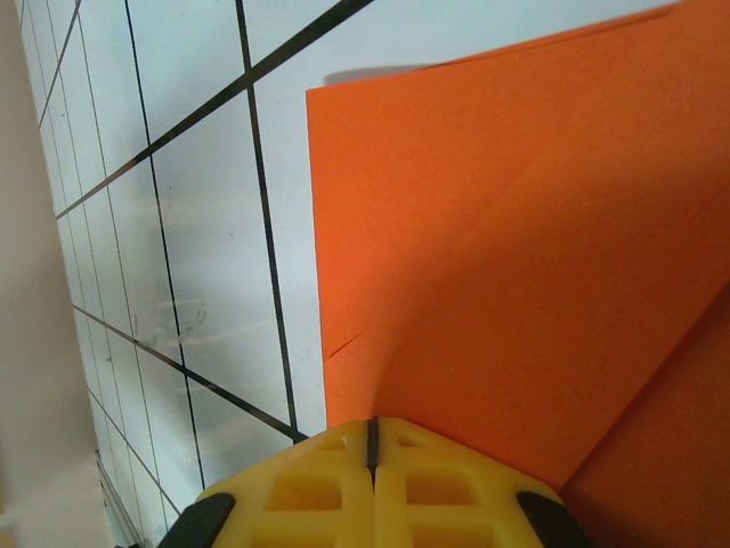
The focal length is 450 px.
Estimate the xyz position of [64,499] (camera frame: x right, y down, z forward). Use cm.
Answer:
(-37.7, 27.7, 56.0)

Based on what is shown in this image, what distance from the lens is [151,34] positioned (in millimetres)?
171

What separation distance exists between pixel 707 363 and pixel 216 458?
0.620 feet

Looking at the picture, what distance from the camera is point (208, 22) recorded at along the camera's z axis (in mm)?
132

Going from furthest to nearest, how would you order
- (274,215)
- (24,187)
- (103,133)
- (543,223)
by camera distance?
1. (24,187)
2. (103,133)
3. (274,215)
4. (543,223)

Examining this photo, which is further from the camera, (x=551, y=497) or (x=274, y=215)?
(x=274, y=215)

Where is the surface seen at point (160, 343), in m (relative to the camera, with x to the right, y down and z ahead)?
(-0.107, 0.033, 0.234)

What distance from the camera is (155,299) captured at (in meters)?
0.228

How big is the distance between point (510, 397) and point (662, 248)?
3.1 cm

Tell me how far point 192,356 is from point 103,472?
484 millimetres

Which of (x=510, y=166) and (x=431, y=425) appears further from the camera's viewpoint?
(x=431, y=425)

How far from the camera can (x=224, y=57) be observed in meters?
0.128

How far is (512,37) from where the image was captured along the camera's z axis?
6.1 centimetres

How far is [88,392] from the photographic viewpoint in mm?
551

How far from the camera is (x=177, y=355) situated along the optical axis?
213 mm

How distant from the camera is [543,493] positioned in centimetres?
6.2

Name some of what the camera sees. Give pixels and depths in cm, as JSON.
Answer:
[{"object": "paper", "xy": [513, 252], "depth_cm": 6.5}]

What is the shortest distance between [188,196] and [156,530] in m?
0.291
